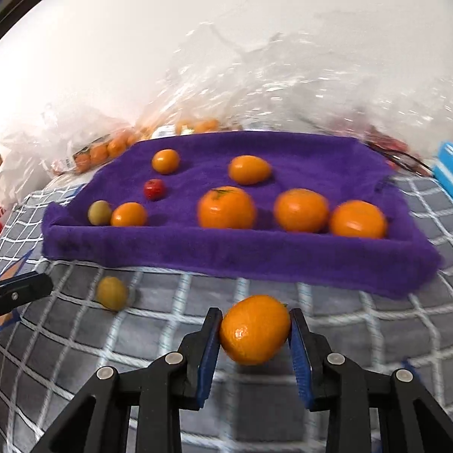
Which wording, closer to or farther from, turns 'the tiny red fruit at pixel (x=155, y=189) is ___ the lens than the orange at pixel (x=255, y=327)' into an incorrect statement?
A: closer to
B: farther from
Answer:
A
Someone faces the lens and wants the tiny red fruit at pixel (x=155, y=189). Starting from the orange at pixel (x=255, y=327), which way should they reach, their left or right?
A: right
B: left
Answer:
A
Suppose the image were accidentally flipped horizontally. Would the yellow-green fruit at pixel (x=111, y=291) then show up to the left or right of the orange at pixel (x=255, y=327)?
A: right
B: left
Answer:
A
